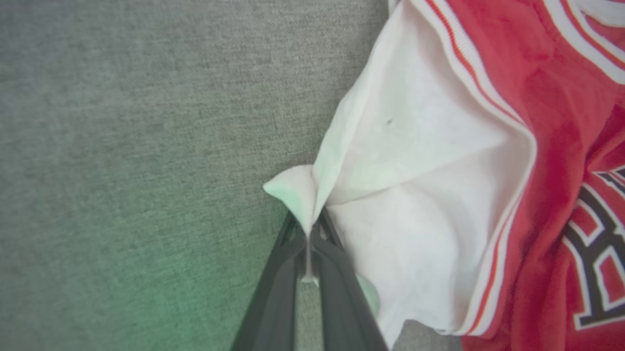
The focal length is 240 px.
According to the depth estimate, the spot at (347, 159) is 0.088 meters from the camera.
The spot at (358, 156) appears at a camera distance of 0.088 meters.
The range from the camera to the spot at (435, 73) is 0.087 meters.
